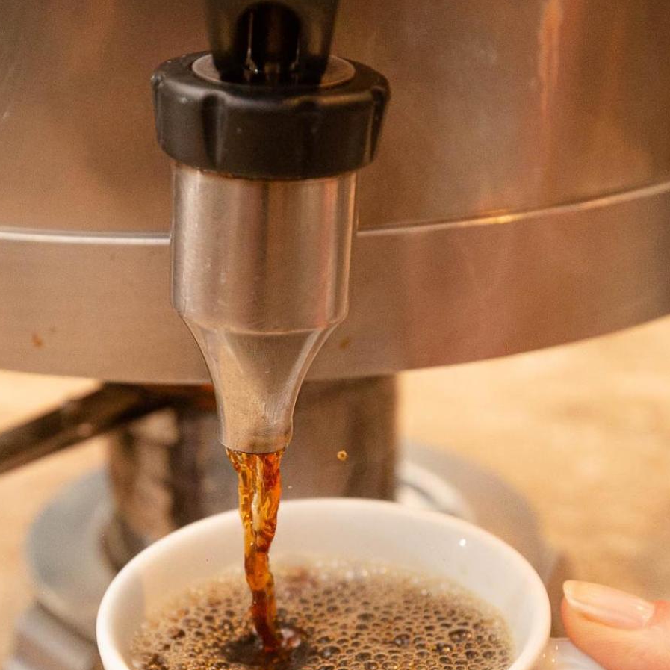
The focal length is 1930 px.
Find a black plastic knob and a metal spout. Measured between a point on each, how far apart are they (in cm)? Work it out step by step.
Black plastic knob: at (269, 122), depth ≈ 29.7 cm
Metal spout: at (260, 290), depth ≈ 31.3 cm
Difference across the image ≈ 2.4 cm
Depth difference = 31.3 - 29.7 = 1.6 cm
Total distance = sqrt(difference across the image^2 + depth difference^2) = sqrt(2.4^2 + 1.6^2) = 2.9 cm
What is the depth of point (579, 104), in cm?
39.8
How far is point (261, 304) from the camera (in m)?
0.314
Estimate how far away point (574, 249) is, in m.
0.413
